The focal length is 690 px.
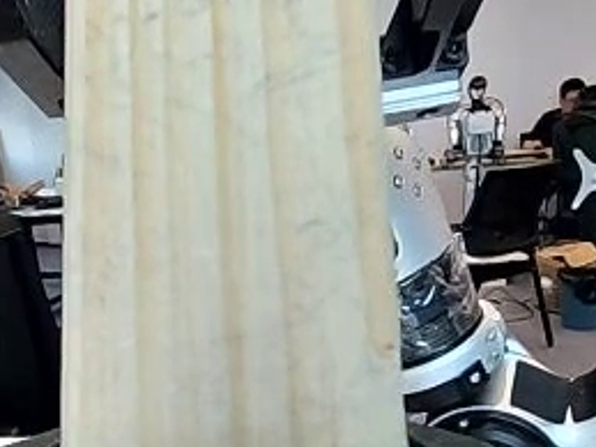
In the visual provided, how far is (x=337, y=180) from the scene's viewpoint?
3.42 inches

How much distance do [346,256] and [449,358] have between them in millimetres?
263

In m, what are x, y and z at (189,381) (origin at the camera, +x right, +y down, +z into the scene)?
(-0.012, 0.017, 0.077)

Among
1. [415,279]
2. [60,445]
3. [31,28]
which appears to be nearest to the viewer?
[60,445]

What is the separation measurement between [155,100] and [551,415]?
11.94 inches

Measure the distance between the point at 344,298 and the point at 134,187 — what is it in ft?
0.094

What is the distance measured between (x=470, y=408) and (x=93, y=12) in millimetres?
282

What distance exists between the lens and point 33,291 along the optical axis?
4.330 feet

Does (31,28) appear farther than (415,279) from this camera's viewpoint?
No

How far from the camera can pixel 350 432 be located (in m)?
0.075

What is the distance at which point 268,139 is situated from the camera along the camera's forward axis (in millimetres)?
89

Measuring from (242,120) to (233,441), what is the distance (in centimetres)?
3.9

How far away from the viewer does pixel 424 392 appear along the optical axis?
0.332 metres

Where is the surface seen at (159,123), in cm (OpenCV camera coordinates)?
(-1.7, -1.2, 8.9)

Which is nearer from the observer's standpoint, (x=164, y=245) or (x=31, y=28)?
(x=164, y=245)

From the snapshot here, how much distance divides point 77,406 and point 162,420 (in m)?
0.010

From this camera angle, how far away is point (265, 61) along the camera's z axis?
0.092m

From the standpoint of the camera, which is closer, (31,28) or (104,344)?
(104,344)

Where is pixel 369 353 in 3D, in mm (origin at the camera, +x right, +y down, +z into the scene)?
(8, 14, 79)

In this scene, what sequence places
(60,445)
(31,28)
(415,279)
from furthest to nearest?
(415,279), (31,28), (60,445)

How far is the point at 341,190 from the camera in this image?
0.283ft

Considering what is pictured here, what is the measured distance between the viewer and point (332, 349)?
79mm

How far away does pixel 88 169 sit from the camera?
87 mm
